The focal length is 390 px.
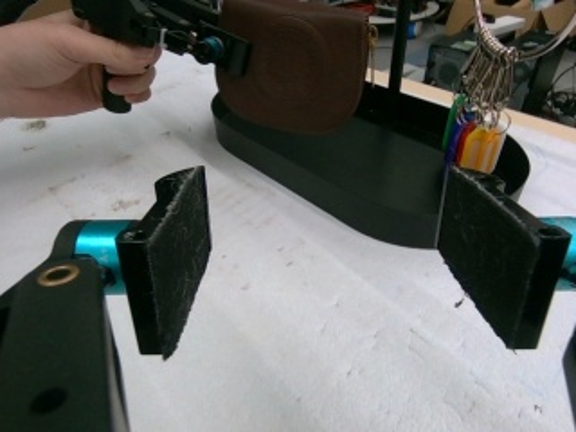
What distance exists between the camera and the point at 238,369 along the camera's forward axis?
0.650 feet

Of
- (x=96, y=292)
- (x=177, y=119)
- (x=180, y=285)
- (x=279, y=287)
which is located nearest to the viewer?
(x=96, y=292)

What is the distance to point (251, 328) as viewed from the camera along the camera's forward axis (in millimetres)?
217

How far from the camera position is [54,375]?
50 millimetres

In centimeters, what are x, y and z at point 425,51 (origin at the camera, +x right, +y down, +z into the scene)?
(83.5, -99.9, 234.9)

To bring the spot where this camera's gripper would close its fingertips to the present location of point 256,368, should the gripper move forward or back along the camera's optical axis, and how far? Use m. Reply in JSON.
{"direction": "forward", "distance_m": 0.086}

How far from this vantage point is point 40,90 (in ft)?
1.036

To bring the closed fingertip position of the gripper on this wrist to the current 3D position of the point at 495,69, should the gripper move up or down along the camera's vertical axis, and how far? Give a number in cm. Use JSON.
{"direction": "up", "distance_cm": 9.7}

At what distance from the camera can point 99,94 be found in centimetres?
33.3

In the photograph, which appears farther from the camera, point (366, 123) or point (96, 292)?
point (366, 123)

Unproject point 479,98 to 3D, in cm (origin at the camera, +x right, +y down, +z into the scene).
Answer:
(12.6, -7.7, 25.3)

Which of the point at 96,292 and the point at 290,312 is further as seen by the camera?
the point at 290,312

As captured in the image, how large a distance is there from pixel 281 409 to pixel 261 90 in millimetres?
204

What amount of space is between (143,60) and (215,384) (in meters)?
0.224

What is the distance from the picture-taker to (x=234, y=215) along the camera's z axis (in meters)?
0.293

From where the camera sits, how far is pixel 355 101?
0.861 ft

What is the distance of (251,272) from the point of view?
248mm

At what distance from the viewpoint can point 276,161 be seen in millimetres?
307

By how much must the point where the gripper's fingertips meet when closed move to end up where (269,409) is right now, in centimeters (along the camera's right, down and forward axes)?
(-1.9, 8.4, 7.0)

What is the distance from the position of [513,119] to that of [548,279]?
40.9cm

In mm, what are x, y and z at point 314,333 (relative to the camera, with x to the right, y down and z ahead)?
(14, 64, 212)

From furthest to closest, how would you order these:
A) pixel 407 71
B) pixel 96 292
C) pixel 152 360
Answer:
pixel 407 71, pixel 152 360, pixel 96 292

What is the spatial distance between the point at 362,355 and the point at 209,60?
21.2cm

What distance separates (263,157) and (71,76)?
0.159 m

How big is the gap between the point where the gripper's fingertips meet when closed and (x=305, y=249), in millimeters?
150

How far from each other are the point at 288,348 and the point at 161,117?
1.038ft
